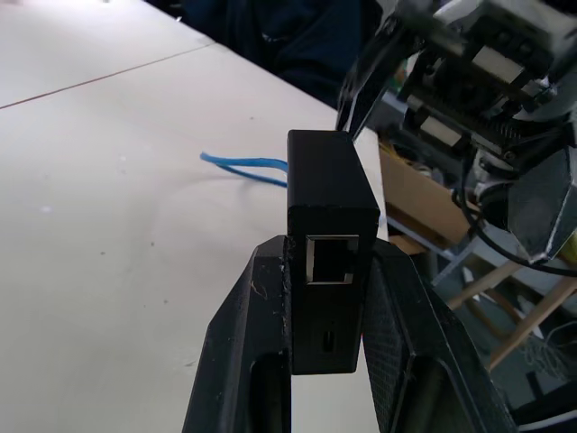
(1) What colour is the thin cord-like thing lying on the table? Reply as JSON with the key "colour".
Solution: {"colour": "blue"}
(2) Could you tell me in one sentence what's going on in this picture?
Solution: A gripper's two dark fingers hold a black rectangular object with a small metal-edged square opening above a pale tabletop, with another piece of robotic hardware and some clutter off to the right.
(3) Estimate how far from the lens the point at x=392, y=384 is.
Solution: approximately 65mm
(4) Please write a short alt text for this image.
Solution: Gripper holding a black block-shaped object
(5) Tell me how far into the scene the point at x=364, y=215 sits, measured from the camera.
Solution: approximately 78mm
